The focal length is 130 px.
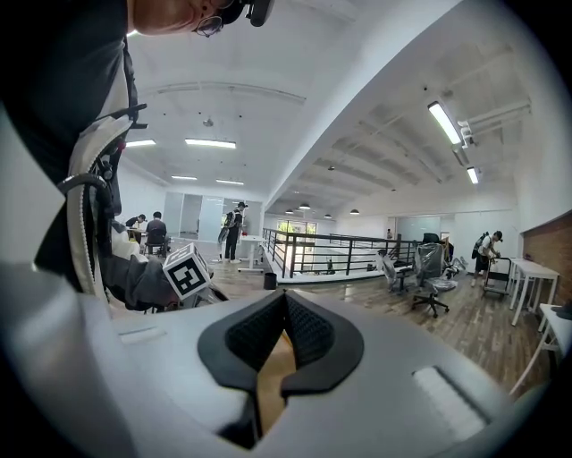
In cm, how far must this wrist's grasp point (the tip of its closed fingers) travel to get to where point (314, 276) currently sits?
296.9

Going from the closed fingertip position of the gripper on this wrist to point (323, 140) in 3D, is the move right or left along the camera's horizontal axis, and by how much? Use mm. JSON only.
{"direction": "right", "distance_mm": 451}

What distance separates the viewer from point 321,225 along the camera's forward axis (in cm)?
552.7

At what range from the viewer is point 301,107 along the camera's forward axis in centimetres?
215.9

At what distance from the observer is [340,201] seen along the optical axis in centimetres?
574.9

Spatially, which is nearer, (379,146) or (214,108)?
(214,108)

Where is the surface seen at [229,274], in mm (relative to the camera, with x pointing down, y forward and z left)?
(1087, 2663, 1219)

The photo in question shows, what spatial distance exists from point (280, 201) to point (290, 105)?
3765 millimetres

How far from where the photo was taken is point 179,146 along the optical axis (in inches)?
147.83

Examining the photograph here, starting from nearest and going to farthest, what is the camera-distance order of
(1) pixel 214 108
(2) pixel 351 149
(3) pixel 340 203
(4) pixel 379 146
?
(1) pixel 214 108, (4) pixel 379 146, (2) pixel 351 149, (3) pixel 340 203

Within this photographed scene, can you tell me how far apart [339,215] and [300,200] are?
1.78 meters

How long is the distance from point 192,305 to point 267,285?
220.4cm

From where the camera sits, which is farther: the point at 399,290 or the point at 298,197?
the point at 298,197

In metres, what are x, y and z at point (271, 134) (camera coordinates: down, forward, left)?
(-2.469, 3.335, 0.412)

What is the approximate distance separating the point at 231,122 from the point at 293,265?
3787 millimetres

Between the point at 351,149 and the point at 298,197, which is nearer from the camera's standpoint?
the point at 351,149

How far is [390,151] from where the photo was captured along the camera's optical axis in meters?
3.03

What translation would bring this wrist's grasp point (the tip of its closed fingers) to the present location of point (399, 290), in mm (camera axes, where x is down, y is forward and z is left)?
(1204, 1833, -2132)

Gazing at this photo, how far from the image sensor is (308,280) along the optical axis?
2615mm

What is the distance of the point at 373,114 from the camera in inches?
75.39

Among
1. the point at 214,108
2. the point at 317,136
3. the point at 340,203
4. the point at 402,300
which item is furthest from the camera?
the point at 340,203

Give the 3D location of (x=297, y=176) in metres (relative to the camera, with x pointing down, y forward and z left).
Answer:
(-0.952, 2.644, -0.225)

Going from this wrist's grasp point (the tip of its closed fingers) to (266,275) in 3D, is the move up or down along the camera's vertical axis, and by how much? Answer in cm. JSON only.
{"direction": "down", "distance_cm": 85.6}

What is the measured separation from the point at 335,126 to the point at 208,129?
12.276 ft

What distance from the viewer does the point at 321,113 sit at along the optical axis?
4.513 feet

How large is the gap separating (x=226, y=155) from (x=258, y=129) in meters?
2.12

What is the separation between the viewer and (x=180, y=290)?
183mm
